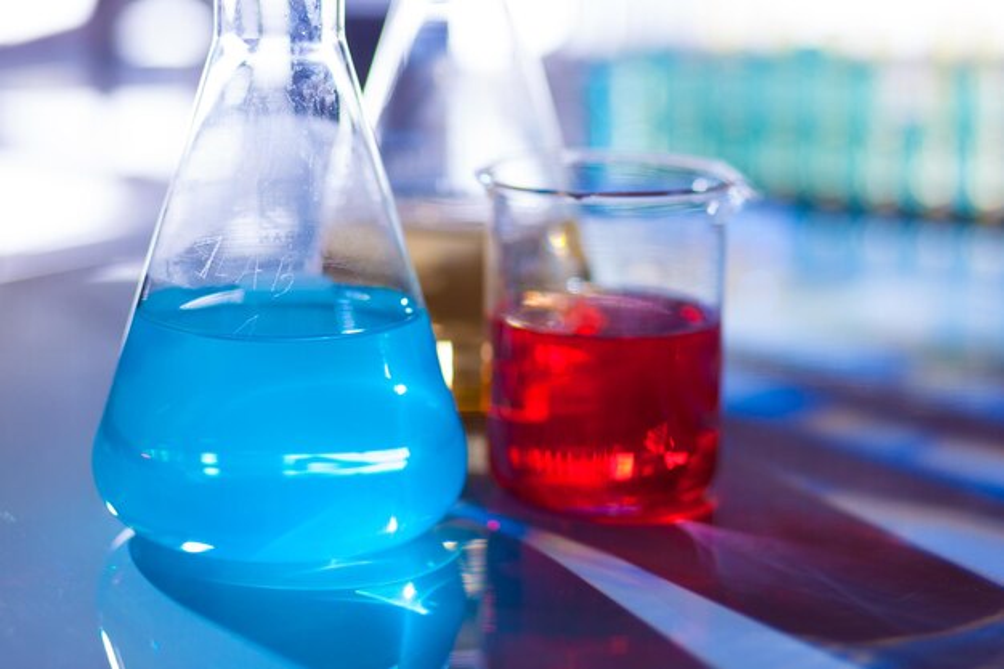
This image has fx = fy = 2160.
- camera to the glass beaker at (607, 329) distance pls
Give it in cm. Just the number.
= 54.0
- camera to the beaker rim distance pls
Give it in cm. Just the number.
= 58.3
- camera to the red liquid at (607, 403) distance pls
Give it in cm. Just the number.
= 52.9
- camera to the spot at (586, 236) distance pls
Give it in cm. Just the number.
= 62.5
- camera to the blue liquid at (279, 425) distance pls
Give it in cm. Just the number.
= 48.5
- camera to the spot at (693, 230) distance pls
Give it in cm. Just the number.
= 54.8
